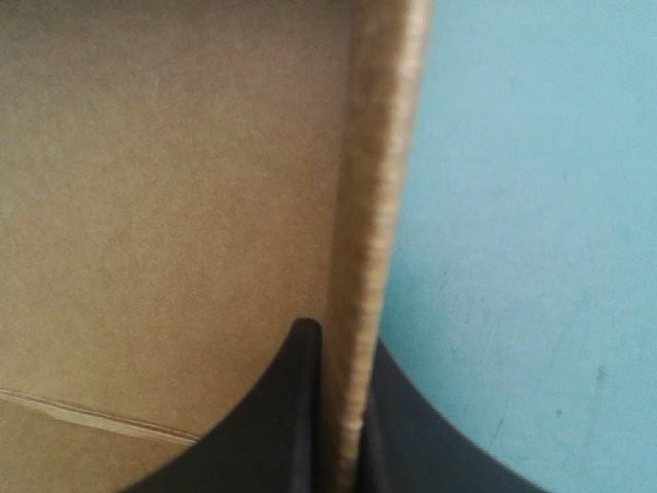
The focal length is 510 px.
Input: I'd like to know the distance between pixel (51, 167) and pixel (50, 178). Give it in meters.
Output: about 0.004 meters
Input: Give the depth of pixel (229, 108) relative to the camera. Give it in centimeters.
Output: about 17.7 centimeters
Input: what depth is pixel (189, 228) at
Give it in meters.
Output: about 0.189 meters
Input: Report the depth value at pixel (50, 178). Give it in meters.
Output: about 0.195 meters
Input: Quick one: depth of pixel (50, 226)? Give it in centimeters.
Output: about 20.0 centimeters
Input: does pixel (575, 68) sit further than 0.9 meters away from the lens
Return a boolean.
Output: false
